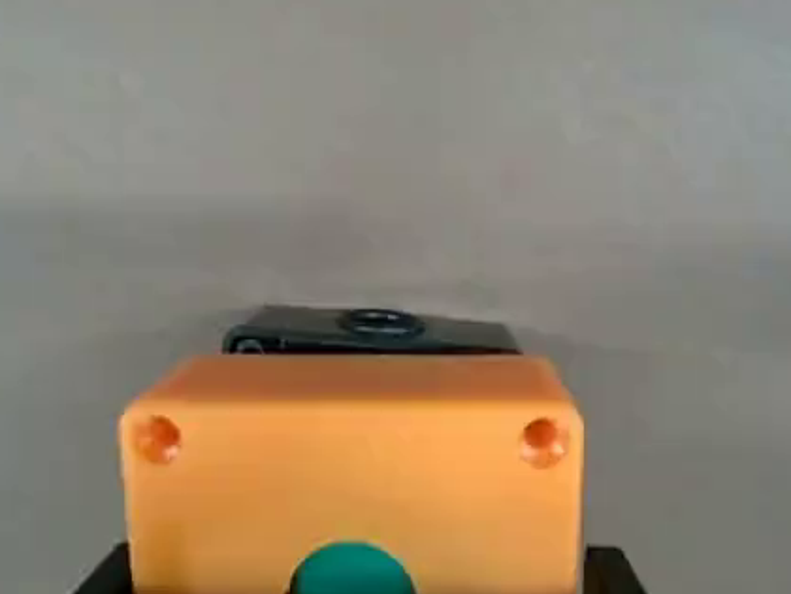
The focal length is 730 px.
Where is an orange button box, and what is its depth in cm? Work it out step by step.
Location: (353, 555)
Opposite edges: (132, 558), (577, 558)
Span in pixels = 577 - 132 = 445 px
Real span ≈ 7.5 cm
Depth = focal length × real span / span in pixels = 730 × 7.5 / 445 = 12.3 cm
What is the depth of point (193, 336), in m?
0.198
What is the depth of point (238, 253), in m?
0.194
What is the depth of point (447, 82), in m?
0.185
